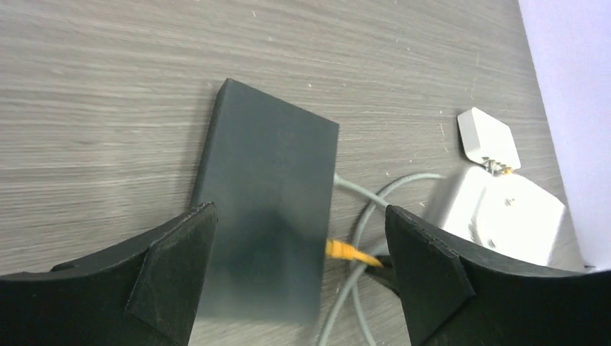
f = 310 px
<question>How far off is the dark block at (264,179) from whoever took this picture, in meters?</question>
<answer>0.211 meters</answer>
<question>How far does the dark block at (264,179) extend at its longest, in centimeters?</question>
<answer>14.9 centimeters</answer>
